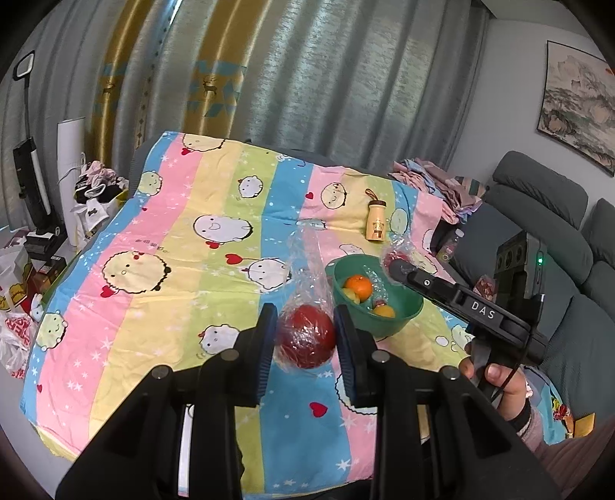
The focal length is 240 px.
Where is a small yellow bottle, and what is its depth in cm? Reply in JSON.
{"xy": [376, 222], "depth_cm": 77.6}
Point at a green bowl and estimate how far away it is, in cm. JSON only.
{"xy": [407, 309], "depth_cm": 48.7}
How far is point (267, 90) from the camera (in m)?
0.893
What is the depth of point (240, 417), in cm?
24.1
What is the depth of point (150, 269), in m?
0.408
